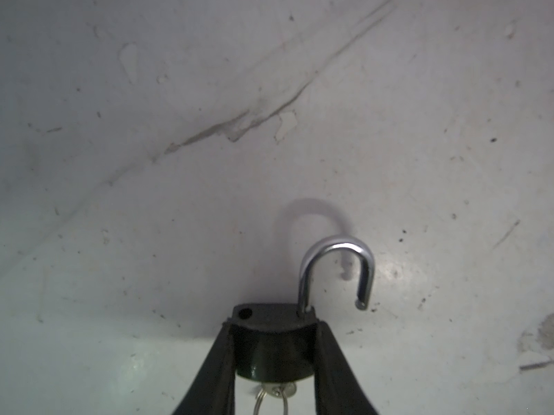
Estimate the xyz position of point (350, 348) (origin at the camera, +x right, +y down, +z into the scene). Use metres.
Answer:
(0.033, 0.059, 0.106)

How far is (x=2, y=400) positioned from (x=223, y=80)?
0.586 feet

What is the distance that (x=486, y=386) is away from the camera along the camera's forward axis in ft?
0.362

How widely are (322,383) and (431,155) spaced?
0.271ft

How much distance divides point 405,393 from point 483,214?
85 millimetres

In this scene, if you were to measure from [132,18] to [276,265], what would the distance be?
94 mm

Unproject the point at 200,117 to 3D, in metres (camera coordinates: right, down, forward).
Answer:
(-0.027, -0.030, 0.082)

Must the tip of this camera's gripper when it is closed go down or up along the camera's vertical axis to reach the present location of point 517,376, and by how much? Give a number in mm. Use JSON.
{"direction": "down", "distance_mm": 23}

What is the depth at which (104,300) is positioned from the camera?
0.101 meters

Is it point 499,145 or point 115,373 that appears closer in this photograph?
point 499,145

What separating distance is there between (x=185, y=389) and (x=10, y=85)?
13.4 cm

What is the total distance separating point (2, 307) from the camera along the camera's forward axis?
10.2cm

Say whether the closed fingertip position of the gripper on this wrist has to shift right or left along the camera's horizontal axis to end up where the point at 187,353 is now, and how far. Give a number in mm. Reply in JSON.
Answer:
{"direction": "left", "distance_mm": 40}

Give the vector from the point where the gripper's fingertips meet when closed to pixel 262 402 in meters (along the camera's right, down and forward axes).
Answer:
(-0.006, 0.038, 0.019)

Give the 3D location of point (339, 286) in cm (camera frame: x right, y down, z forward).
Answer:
(2.6, 3.1, 9.8)

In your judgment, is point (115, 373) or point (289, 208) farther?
point (115, 373)

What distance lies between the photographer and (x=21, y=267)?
97mm

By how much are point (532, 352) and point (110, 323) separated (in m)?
0.188

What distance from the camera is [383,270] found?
0.315 feet

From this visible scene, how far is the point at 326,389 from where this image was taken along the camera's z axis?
0.073 metres

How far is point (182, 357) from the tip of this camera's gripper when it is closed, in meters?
0.046

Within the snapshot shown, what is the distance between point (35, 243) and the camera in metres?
0.094

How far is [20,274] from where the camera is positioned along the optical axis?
0.098 m

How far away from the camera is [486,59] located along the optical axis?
0.250 ft
